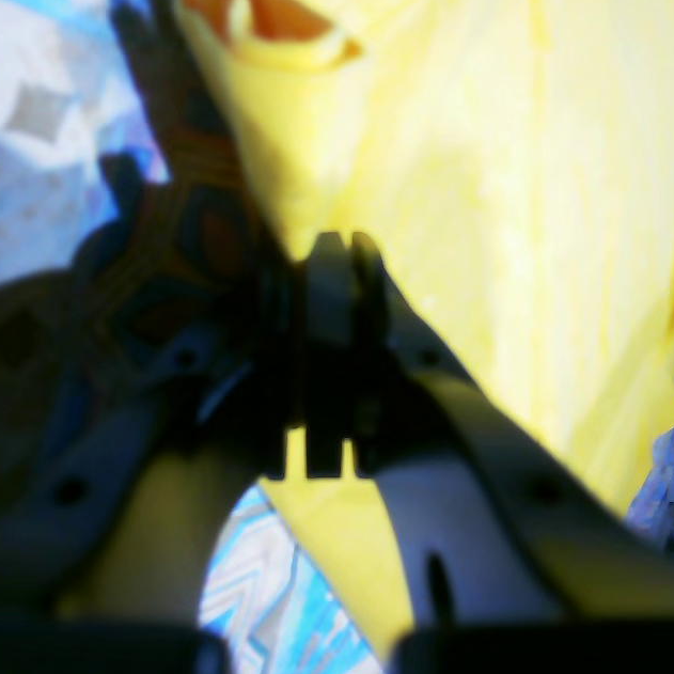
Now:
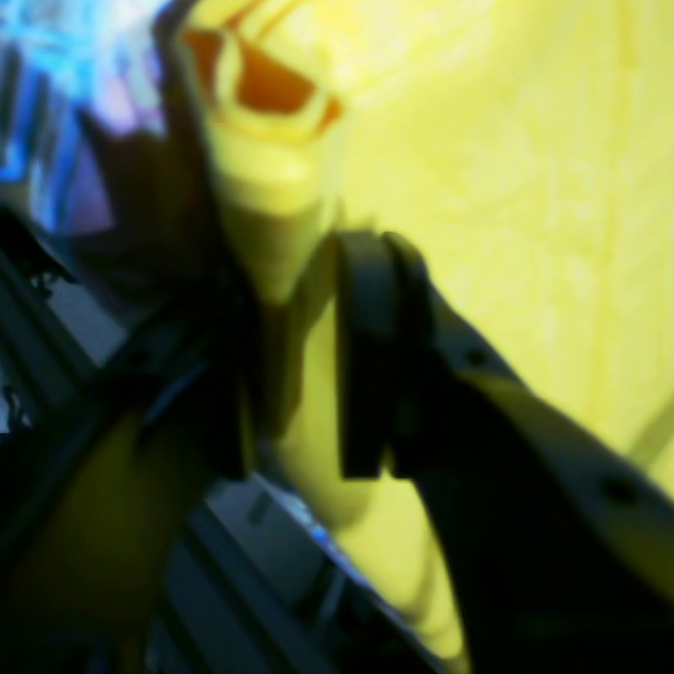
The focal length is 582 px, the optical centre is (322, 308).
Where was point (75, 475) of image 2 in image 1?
on the gripper
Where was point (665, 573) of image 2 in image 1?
on the gripper
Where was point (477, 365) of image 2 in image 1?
on the gripper
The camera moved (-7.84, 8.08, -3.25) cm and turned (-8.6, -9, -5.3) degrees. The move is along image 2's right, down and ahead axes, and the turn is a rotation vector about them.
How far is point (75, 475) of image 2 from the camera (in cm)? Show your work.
Same point in image 1: it moves with the camera, so can't triangulate
Depth by eye ≈ 6.5 cm
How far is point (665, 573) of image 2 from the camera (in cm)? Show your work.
Same point in image 1: it moves with the camera, so can't triangulate
Depth by eye ≈ 5.2 cm
